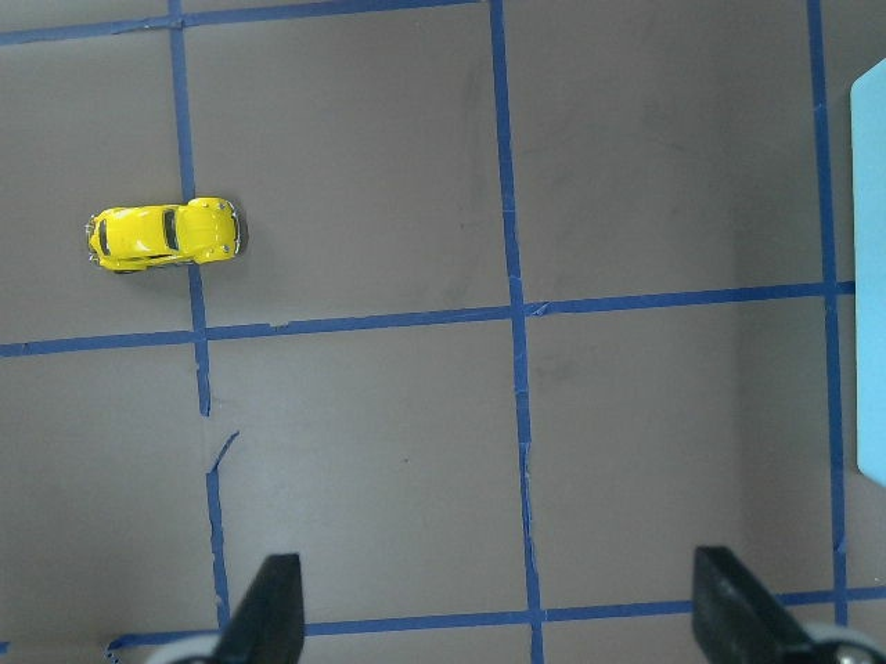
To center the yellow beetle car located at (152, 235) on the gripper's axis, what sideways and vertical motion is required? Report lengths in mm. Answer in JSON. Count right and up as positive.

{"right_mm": -223, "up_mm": 99}

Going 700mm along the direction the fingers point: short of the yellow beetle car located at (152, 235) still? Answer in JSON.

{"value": false}

